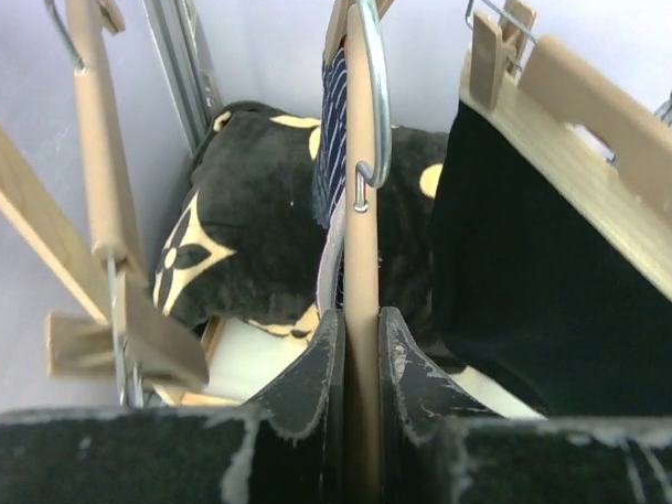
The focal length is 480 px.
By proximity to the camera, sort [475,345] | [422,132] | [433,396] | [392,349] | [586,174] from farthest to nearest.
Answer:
[422,132] > [475,345] > [586,174] > [392,349] > [433,396]

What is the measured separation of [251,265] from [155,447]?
19.59 inches

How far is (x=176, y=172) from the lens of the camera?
0.65m

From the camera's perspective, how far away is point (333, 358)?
0.11 m

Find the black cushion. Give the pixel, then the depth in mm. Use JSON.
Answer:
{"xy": [248, 232], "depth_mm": 529}

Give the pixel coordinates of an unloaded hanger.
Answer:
[99,154]

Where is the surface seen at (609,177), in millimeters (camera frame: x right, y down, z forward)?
(124, -34, 206)

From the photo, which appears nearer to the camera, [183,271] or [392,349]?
[392,349]

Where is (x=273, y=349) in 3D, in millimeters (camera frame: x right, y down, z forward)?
(-83, 129, 641)

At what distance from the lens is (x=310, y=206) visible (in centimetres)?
52.9

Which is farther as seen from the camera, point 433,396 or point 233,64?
point 233,64

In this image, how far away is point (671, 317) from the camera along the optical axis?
219 millimetres

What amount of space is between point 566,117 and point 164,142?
1.701 feet

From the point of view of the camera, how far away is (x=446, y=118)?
0.64 m

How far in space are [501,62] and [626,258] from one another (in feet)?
0.38

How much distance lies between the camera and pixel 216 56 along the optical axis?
2.067 ft

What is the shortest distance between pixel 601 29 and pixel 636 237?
40.3 centimetres

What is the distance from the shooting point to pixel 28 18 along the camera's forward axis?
15.12 inches

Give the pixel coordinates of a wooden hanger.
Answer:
(361,208)

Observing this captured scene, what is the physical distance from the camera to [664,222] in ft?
0.63
